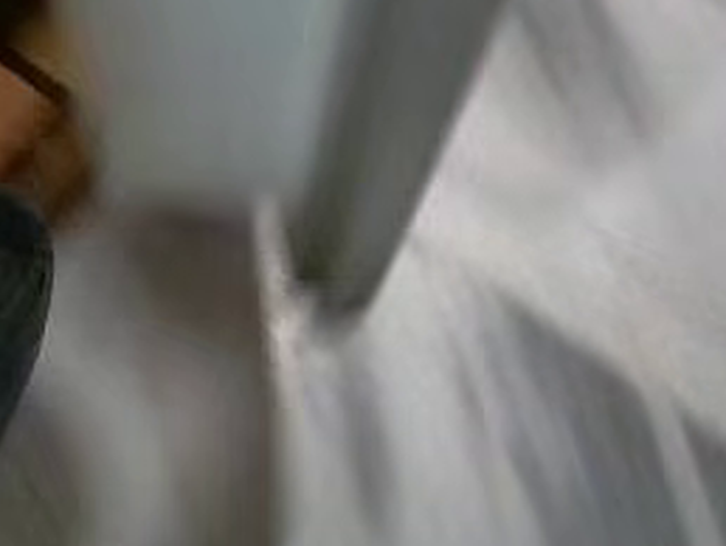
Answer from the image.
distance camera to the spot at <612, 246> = 0.81 meters
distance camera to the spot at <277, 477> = 0.73 meters
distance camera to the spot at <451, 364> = 0.77 meters
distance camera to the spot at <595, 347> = 0.79 meters
